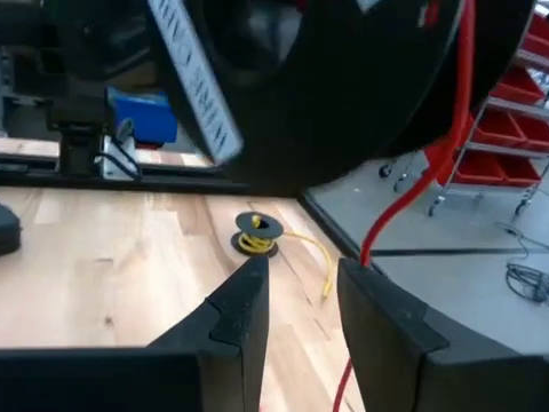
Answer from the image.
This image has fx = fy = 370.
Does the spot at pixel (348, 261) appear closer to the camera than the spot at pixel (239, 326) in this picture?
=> nope
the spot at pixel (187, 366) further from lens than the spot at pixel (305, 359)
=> nope
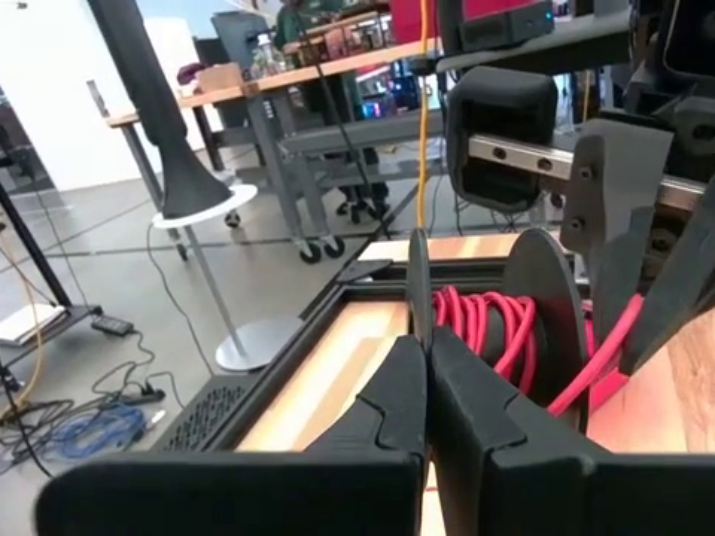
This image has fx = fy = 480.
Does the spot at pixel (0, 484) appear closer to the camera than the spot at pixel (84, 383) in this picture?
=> yep
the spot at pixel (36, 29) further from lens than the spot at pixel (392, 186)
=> yep
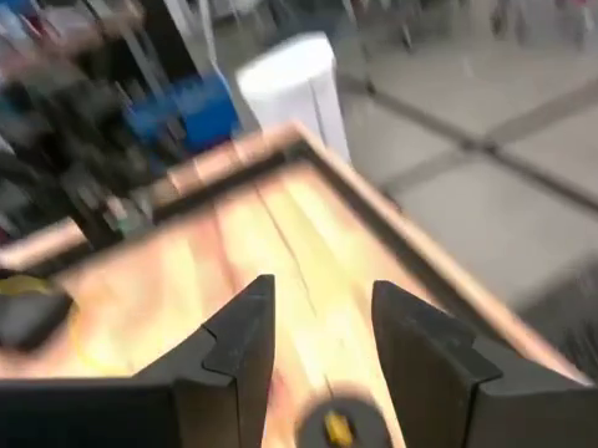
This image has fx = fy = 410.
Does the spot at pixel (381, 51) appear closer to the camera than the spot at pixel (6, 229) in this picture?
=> nope
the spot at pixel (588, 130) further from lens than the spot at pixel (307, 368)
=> yep
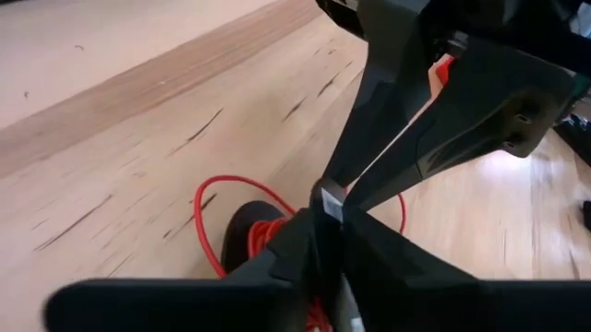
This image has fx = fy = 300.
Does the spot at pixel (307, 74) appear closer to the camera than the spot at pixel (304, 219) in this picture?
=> nope
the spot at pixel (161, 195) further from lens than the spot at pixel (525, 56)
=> yep
